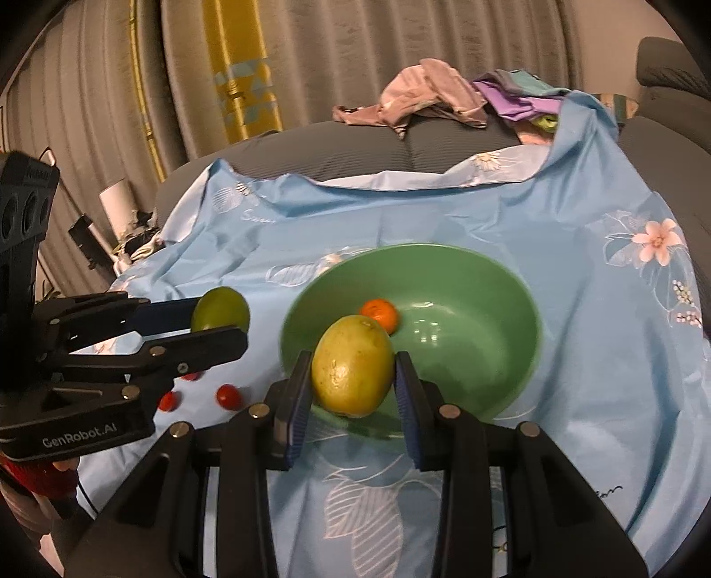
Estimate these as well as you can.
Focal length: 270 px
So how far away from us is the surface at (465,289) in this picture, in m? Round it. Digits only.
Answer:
0.26
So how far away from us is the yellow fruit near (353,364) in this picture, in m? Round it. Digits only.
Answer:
0.10
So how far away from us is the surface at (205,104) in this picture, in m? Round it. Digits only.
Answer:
0.80
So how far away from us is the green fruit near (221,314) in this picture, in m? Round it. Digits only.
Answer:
0.13
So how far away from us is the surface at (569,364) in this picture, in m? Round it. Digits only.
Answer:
0.19
